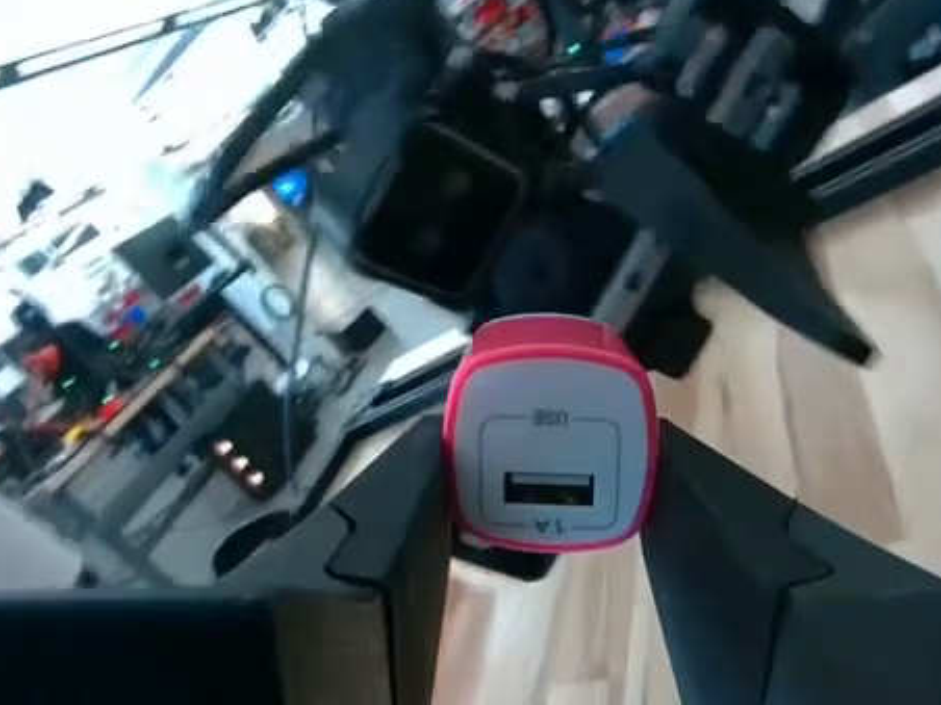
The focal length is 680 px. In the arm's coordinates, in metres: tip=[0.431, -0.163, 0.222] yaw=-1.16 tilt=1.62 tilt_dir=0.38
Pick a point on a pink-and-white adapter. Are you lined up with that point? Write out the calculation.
Pink-and-white adapter: at (550, 446)
Where the gripper would land if lowered straight down: (555, 453)
Error right in the image ≈ 0.003 m
Error up in the image ≈ -0.018 m
Image right, in the arm's axes = (cos(yaw), sin(yaw)) = (cos(-1.16), sin(-1.16)) = (0.399, -0.917)
Image up, in the arm's axes = (-sin(yaw), cos(yaw)) = (0.917, 0.399)
Move = error right × image right + error up × image up = 0.003 × (0.399, -0.917) + (-0.018) × (0.917, 0.399) = (-0.015, -0.010) m
Target = tip + move = (0.431, -0.163) + (-0.015, -0.010) = (0.416, -0.173) m
Length of the move = √((-0.015)² + (-0.010)²) = 0.018 m
Lined up (within 0.02 m)? 0.018 < 0.02, so yes
